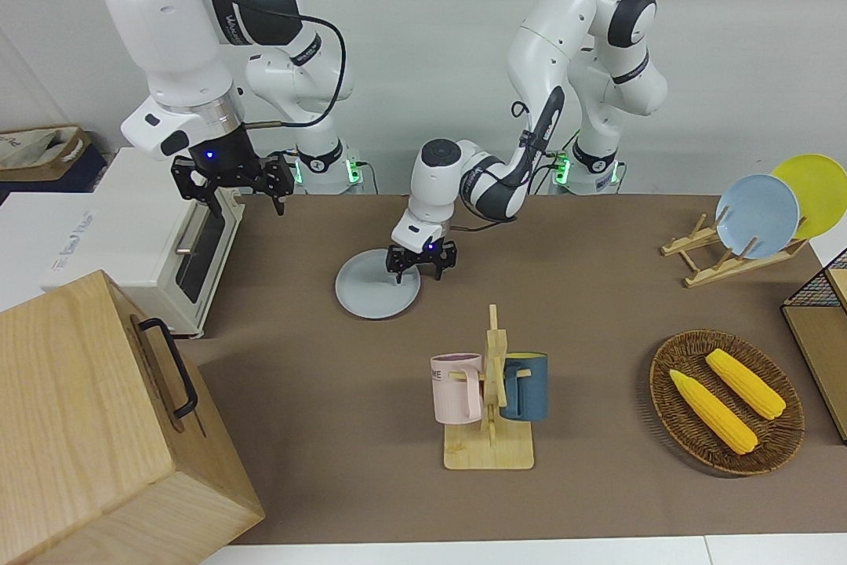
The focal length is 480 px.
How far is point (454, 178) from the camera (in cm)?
83.6
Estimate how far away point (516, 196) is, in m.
0.869
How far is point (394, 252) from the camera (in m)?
0.985
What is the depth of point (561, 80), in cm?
84.4
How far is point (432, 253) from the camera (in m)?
0.976
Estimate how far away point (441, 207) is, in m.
0.874
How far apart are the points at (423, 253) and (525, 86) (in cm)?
36.5
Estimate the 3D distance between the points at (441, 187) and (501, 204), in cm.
11.3
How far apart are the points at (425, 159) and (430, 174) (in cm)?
2.6
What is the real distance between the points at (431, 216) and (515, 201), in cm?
15.7
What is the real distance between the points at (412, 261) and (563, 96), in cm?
43.3
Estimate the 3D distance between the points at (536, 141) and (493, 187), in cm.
10.7
